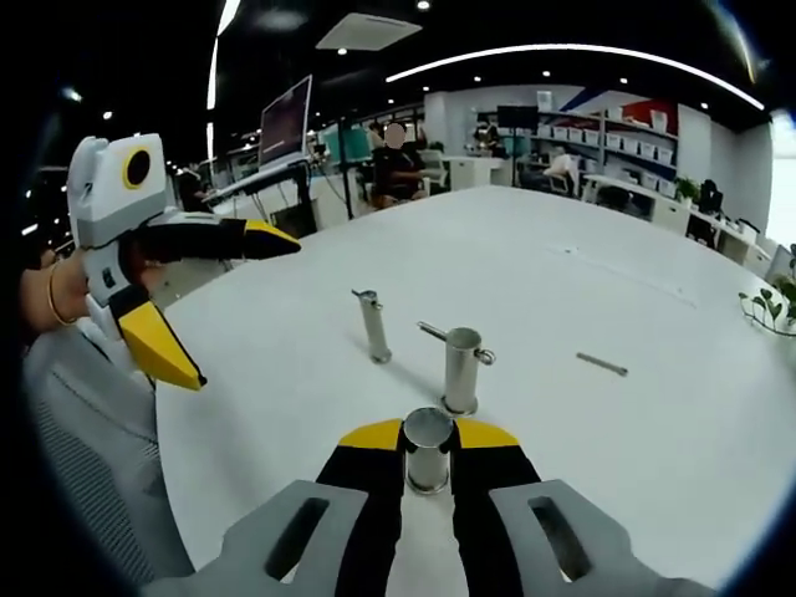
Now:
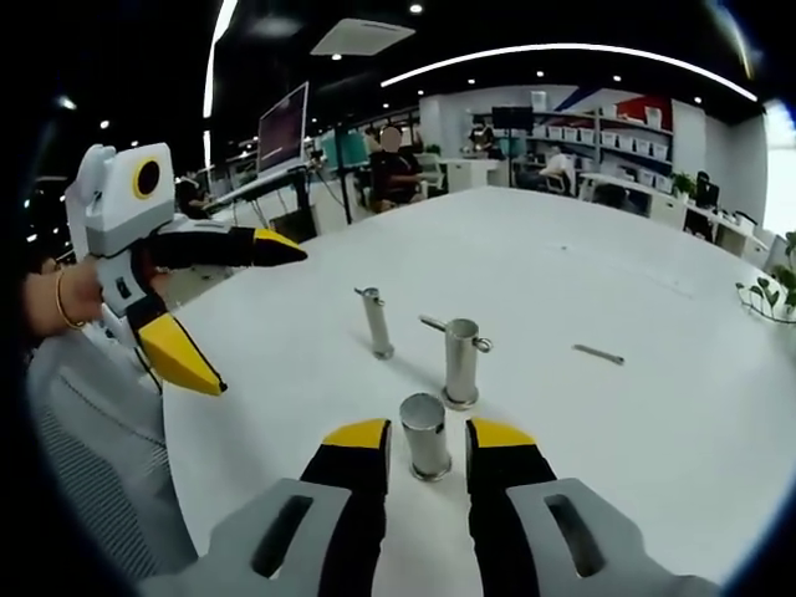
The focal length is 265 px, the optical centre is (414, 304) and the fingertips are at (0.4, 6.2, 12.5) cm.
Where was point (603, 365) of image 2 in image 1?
[605, 375]
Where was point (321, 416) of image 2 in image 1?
[317, 417]
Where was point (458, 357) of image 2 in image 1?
[458, 368]
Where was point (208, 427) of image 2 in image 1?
[201, 426]
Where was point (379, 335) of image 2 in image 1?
[377, 339]
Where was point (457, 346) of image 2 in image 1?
[458, 357]
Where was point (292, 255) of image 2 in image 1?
[285, 247]
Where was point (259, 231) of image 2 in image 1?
[251, 223]
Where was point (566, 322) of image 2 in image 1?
[568, 329]
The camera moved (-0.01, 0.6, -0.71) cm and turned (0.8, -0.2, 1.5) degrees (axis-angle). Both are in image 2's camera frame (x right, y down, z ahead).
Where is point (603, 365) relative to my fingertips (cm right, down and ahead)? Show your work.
Match in image 1: (605, 375)
Lens distortion: too large to triangulate
Depth ≈ 18.1 cm
Right of the camera ≈ 16.3 cm
Down from the camera ≈ 5.3 cm
From the fingertips = (right, down, depth) - fingertips = (16.3, 5.3, 18.1) - (0.4, 6.2, 12.5) = (15.9, -0.9, 5.6) cm
If I closed now, would that point be between the fingertips? no
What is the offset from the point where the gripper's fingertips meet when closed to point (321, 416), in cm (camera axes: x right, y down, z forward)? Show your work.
Match in image 1: (317, 417)
Lens distortion: too large to triangulate
Depth ≈ 17.6 cm
Right of the camera ≈ -7.0 cm
Down from the camera ≈ 8.4 cm
From the fingertips = (right, down, depth) - fingertips = (-7.0, 8.4, 17.6) - (0.4, 6.2, 12.5) = (-7.4, 2.2, 5.1) cm
If I closed now, would that point be between the fingertips? no
